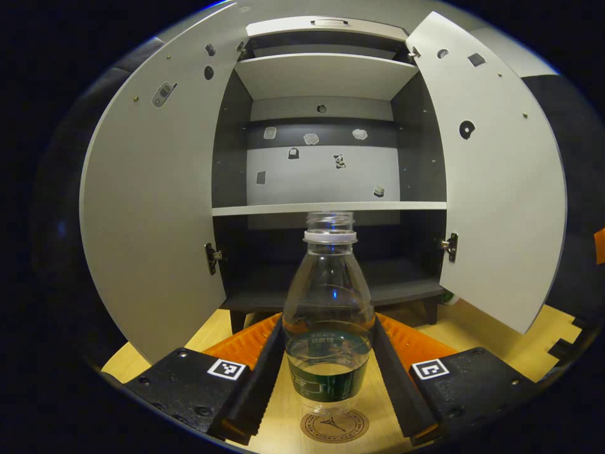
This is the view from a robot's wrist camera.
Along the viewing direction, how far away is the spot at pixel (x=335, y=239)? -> 0.114 meters.
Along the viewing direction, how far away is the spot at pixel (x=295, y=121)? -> 0.572 meters.
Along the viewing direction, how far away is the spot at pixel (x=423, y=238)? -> 0.432 meters.
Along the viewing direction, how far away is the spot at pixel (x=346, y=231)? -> 0.117 meters.
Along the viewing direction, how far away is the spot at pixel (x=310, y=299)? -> 0.111 meters.
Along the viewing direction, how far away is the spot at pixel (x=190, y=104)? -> 0.218 meters.
